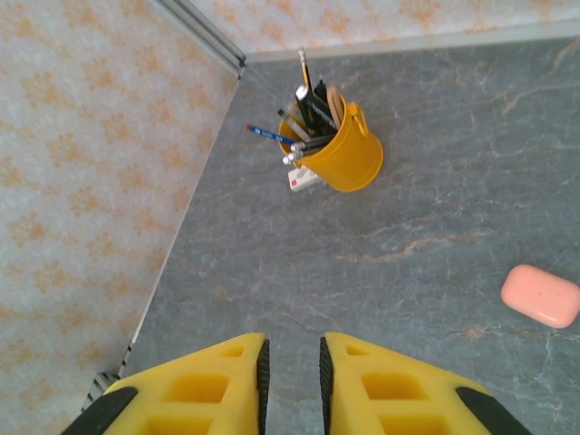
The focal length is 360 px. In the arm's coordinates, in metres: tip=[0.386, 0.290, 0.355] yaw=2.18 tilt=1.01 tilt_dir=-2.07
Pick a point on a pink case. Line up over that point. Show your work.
Pink case: pixel (535, 292)
Going straight down, the gripper lands at: (490, 359)
Gap right in the picture ≈ 0.052 m
Gap up in the picture ≈ 0.057 m
Picture right, in the arm's axes = (cos(yaw), sin(yaw)) = (cos(2.18), sin(2.18)) = (-0.572, 0.820)
Picture up, in the arm's axes = (-sin(yaw), cos(yaw)) = (-0.820, -0.572)
Move = gap right * picture right + gap up * picture up = 0.052 * (-0.572, 0.820) + 0.057 * (-0.820, -0.572) = (-0.076, 0.010) m
Target = tip + move = (0.386, 0.290) + (-0.076, 0.010) = (0.310, 0.300) m
Length of the move = sqrt((-0.076)^2 + 0.010^2) = 0.077 m
Already lined up (within 0.02 m)? 0.077 >= 0.02, so no
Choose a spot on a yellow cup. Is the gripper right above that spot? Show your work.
Yellow cup: pixel (349, 162)
Going straight down, the gripper lands at: (490, 359)
Gap right in the picture ≈ -0.104 m
Gap up in the picture ≈ 0.226 m
Picture right, in the arm's axes = (cos(yaw), sin(yaw)) = (cos(2.18), sin(2.18)) = (-0.572, 0.820)
Picture up, in the arm's axes = (-sin(yaw), cos(yaw)) = (-0.820, -0.572)
Move = gap right * picture right + gap up * picture up = -0.104 * (-0.572, 0.820) + 0.226 * (-0.820, -0.572) = (-0.126, -0.215) m
Target = tip + move = (0.386, 0.290) + (-0.126, -0.215) = (0.260, 0.075) m
Length of the move = sqrt((-0.126)^2 + (-0.215)^2) = 0.249 m
Lined up (within 0.02 m)? 0.249 >= 0.02, so no
